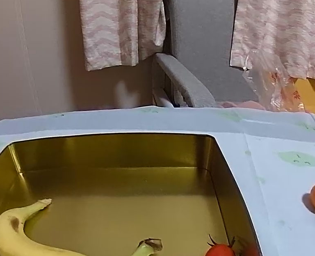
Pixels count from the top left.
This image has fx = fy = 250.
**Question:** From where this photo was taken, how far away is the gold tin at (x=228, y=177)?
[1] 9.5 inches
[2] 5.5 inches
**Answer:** [1] 9.5 inches

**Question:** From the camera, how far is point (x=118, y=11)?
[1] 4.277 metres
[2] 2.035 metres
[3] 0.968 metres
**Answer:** [3] 0.968 metres

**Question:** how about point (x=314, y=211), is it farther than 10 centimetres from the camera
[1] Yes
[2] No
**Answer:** [1] Yes

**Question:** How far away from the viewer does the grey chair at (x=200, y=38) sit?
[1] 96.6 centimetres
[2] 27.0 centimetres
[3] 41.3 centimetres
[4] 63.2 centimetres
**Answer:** [1] 96.6 centimetres

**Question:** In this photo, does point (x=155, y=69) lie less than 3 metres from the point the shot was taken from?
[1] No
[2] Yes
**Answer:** [2] Yes

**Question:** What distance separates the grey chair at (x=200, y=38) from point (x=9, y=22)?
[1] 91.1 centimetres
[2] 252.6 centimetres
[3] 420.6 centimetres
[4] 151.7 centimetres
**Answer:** [1] 91.1 centimetres

